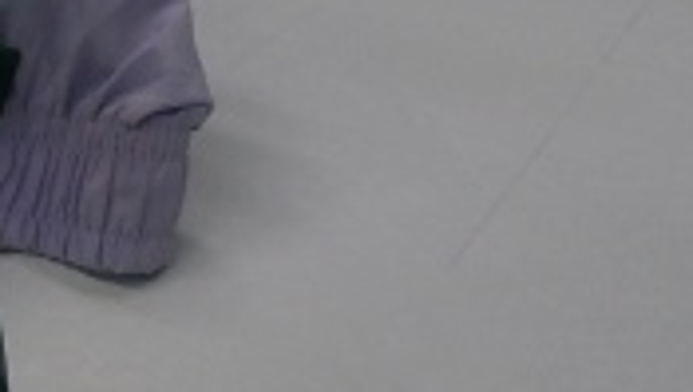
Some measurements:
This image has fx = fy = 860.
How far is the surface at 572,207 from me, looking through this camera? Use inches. 9.2 inches
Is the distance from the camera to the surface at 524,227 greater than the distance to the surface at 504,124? No
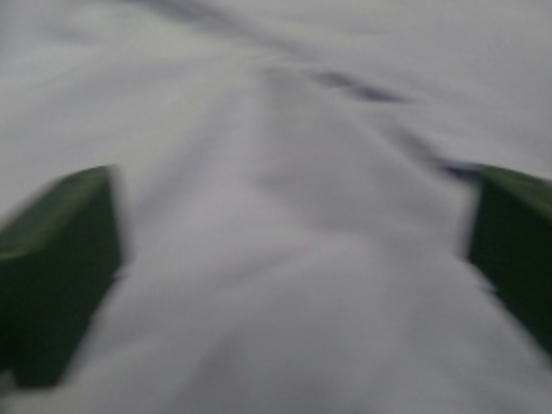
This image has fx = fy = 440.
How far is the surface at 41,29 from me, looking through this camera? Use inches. 9.3 inches
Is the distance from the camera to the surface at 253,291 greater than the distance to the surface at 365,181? No
